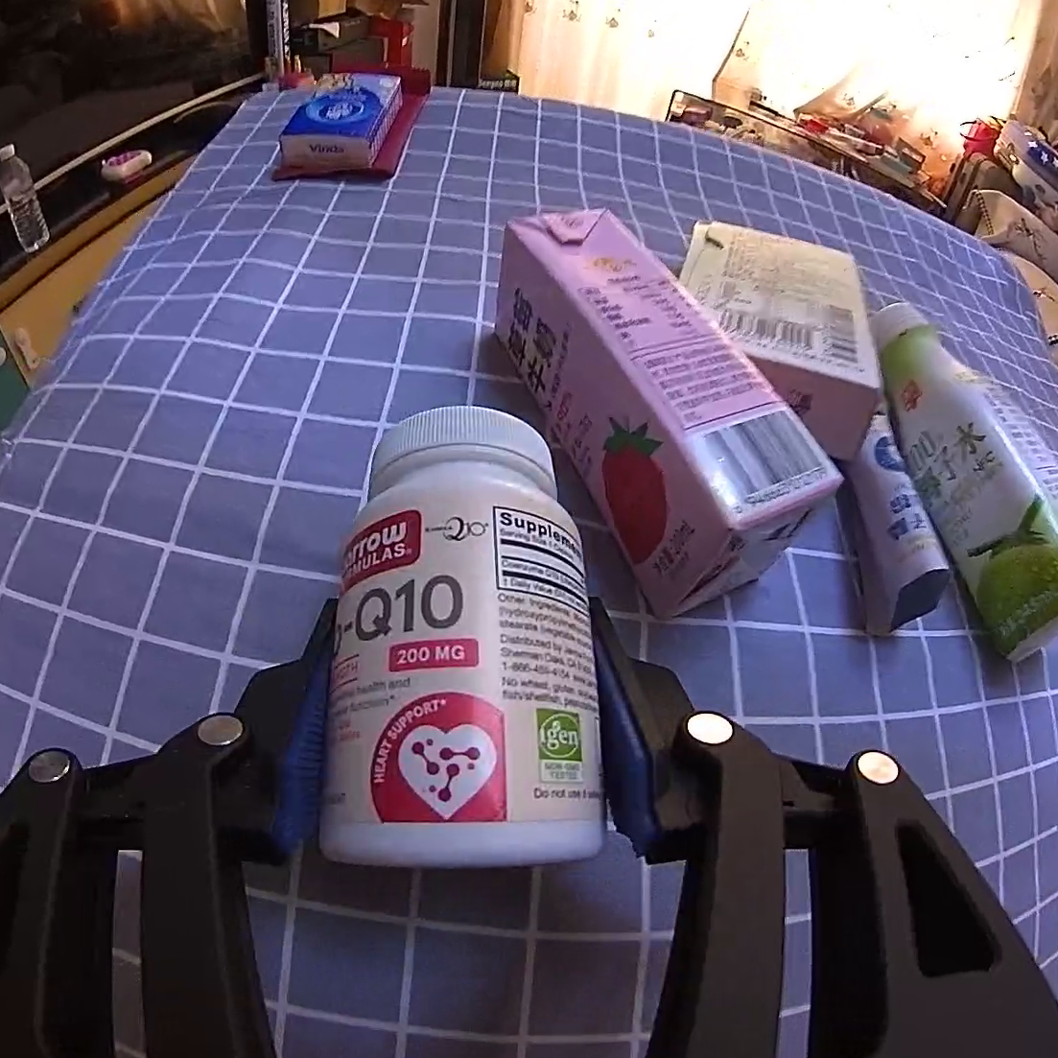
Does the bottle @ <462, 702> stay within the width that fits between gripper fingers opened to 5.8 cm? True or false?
true
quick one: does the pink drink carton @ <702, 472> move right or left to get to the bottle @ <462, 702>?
left
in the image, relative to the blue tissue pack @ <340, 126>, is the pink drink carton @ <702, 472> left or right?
right
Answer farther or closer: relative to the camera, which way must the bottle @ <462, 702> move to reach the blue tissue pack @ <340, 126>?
farther
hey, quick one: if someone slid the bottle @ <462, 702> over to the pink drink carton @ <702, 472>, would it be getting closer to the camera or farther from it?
farther
